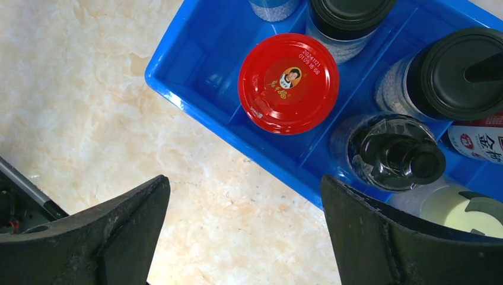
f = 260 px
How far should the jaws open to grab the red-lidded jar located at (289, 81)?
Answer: Probably around 6.5 centimeters.
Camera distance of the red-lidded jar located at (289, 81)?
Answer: About 16.5 centimeters from the camera.
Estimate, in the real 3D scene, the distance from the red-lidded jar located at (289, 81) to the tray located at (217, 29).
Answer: It's about 17.1 centimeters.
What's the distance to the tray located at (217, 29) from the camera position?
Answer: Roughly 29.5 centimeters.
